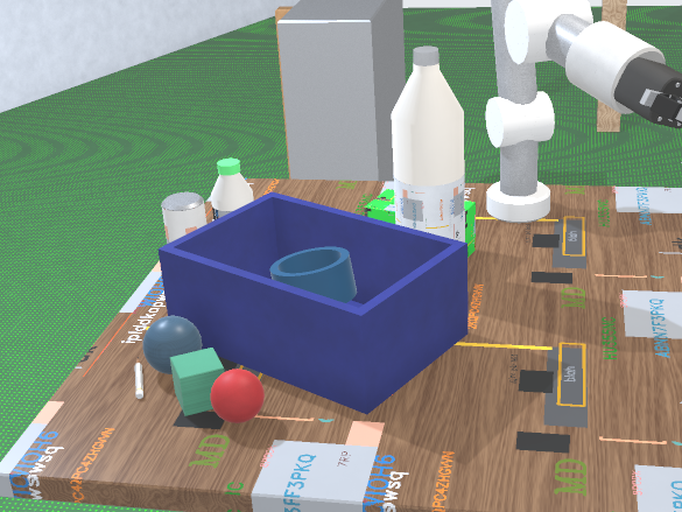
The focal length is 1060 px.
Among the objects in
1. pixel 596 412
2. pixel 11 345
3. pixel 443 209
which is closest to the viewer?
pixel 596 412

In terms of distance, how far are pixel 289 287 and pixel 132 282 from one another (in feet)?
6.078

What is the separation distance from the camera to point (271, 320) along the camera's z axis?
3.832ft

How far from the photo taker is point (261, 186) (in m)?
1.727

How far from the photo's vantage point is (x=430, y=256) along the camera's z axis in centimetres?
123.9

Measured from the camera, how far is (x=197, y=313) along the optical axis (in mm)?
1248

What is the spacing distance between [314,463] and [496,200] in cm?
61.5

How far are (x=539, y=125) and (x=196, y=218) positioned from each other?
0.502 m

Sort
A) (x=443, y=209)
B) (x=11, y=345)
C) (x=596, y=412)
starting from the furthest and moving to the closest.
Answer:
(x=11, y=345) > (x=443, y=209) > (x=596, y=412)

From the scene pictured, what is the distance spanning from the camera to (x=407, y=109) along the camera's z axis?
1.257m

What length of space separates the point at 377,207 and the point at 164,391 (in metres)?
0.411

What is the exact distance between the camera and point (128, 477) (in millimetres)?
1056

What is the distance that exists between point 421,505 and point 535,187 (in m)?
0.680

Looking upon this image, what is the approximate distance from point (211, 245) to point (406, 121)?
28.1cm

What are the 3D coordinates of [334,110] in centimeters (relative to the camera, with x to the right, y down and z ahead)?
(-1.6, -32.9, 239.9)

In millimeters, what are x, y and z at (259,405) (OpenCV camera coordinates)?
(-85, 156, 1111)

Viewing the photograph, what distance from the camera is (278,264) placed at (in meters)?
1.260

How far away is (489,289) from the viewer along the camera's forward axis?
1362 mm

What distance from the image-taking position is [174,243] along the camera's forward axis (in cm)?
126.0

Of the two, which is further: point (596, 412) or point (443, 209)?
point (443, 209)

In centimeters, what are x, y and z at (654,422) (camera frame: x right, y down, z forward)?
(32.1, 17.1, 108.3)
